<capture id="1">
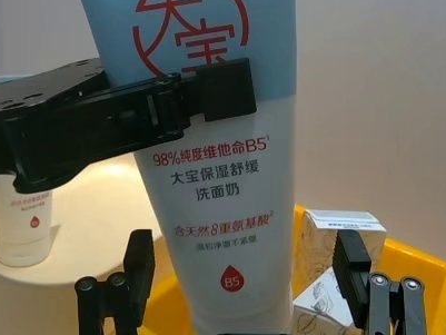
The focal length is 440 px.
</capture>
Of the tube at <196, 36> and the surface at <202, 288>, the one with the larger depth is the surface at <202, 288>.
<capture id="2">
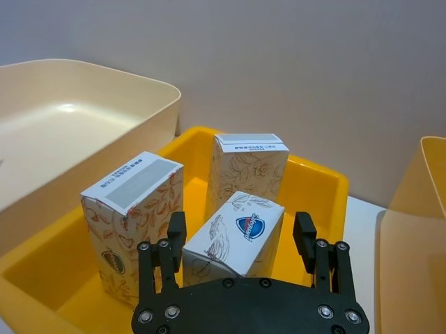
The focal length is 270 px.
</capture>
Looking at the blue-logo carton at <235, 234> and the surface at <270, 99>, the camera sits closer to the blue-logo carton at <235, 234>.
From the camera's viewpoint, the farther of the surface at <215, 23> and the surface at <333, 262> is the surface at <215, 23>.
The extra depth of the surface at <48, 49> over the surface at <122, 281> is 29 cm.
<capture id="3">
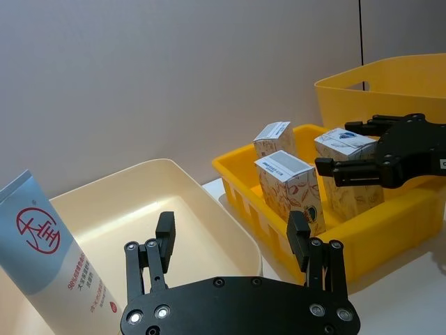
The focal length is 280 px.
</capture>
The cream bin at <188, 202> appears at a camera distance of 42 cm.
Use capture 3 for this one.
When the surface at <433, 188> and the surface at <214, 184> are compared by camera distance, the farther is the surface at <214, 184>.
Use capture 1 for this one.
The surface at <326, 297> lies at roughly 26 cm from the camera.
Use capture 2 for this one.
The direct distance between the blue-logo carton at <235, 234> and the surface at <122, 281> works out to 10 cm.
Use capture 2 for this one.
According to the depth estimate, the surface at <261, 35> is 33 cm from the camera.
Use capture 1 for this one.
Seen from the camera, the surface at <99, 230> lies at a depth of 49 cm.
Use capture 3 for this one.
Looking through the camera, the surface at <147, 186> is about 47 cm away.
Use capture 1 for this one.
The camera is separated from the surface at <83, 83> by 14 cm.
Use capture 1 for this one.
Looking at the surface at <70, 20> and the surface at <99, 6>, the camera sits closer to the surface at <99, 6>.
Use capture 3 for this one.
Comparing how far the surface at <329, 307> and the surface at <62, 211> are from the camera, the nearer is the surface at <329, 307>.
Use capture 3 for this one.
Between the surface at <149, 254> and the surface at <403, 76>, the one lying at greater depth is the surface at <403, 76>.
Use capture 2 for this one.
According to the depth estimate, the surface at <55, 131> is 40 cm from the camera.
